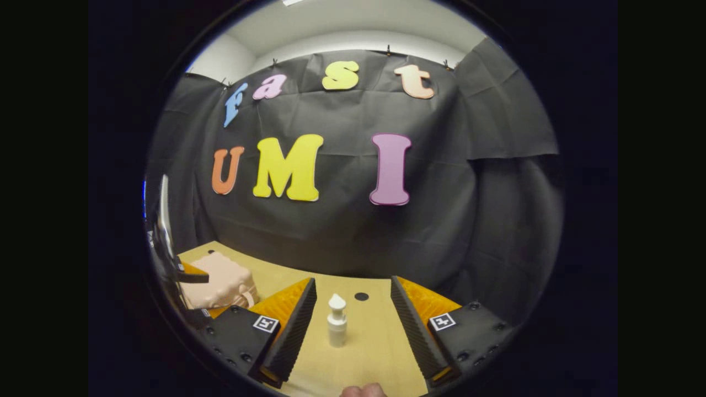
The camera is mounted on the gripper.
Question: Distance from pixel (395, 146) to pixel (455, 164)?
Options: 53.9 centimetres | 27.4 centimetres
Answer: 27.4 centimetres

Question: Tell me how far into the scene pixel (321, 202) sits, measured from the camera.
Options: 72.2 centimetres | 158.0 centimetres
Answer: 72.2 centimetres

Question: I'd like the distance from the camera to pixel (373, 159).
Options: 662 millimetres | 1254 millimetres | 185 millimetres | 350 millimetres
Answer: 662 millimetres

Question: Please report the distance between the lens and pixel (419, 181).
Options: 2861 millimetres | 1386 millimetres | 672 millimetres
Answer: 672 millimetres

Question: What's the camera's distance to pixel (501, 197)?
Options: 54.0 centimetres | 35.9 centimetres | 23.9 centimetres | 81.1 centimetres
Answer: 54.0 centimetres

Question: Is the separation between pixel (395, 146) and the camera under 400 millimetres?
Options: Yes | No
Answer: No

